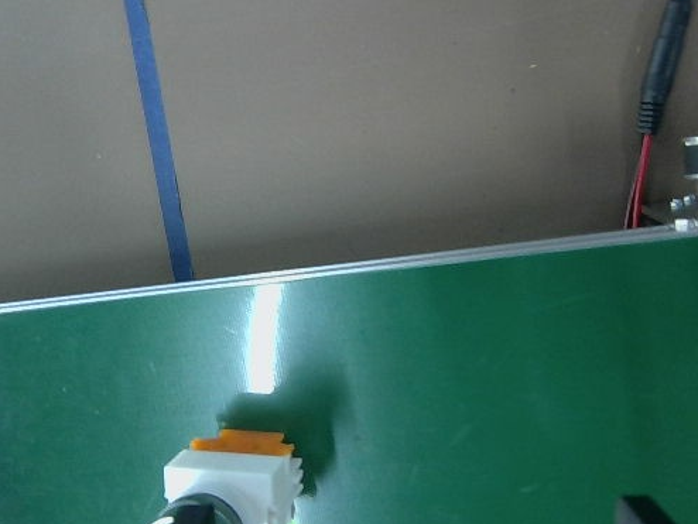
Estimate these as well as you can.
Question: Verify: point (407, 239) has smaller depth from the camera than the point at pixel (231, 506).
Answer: No

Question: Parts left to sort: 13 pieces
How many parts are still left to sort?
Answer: There are 13 pieces left to sort.

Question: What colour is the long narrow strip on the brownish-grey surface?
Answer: The strip is blue.

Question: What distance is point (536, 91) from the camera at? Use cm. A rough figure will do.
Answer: 27 centimeters

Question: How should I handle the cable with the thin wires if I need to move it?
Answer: Hold the plug, don't tug the wires.

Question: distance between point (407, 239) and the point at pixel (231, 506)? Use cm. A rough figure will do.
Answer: 13 centimeters

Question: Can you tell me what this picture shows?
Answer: A smooth green surface with a white and orange plastic part on it lies beside a brownish-grey area with a blue strip and a black connector on thin wires.

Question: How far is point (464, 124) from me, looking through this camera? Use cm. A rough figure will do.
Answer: 28 centimeters

